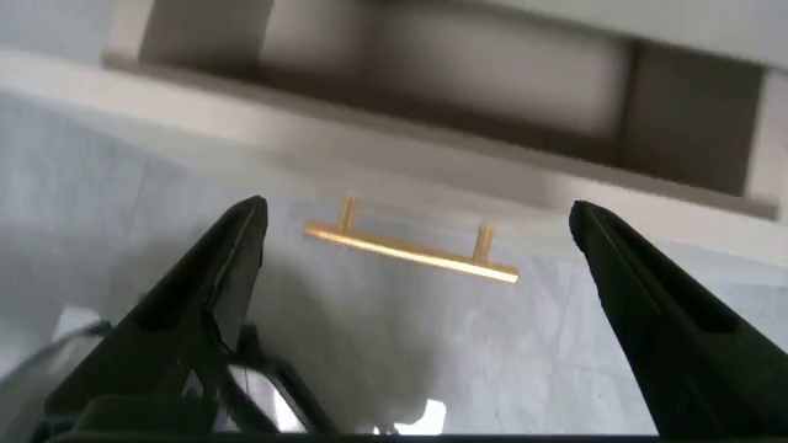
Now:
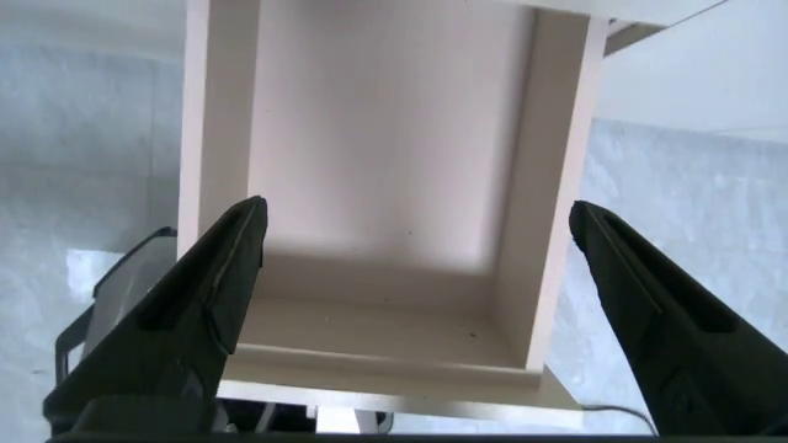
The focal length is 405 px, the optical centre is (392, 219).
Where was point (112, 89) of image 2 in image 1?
[104, 148]
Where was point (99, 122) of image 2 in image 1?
[79, 182]
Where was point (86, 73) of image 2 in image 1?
[82, 129]
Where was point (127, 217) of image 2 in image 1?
[80, 295]
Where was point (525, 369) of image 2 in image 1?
out of view
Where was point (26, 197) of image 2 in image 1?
out of view
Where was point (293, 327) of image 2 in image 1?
out of view
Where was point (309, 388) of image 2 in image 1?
out of view
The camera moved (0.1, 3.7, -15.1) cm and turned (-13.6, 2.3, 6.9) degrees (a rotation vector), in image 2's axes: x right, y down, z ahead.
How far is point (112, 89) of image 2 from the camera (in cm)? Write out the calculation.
In image 1: (104, 148)
Lens distortion: small
With the camera's turn undone = (104, 148) rotated by (13.6, -2.3, -6.9) degrees = (46, 80)
Shift in x = 46 - 112 = -66 px
Pixels from centre = 46 - 392 = -346 px
Depth = (focal length * move right - pixels from centre * move ahead) / shift = (405 * 0.1 - (-346) * (-15.1)) / (-66) = (40.5 - 5224.6) / (-66) = -5184.1 / (-66) = 78.5 cm
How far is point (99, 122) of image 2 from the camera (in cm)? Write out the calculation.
In image 1: (79, 182)
Lens distortion: small
With the camera's turn undone = (79, 182) rotated by (13.6, -2.3, -6.9) degrees = (30, 121)
Shift in x = 30 - 99 = -69 px
Pixels from centre = 30 - 392 = -362 px
Depth = (focal length * move right - pixels from centre * move ahead) / shift = (405 * 0.1 - (-362) * (-15.1)) / (-69) = (40.5 - 5466.2) / (-69) = -5425.7 / (-69) = 78.6 cm
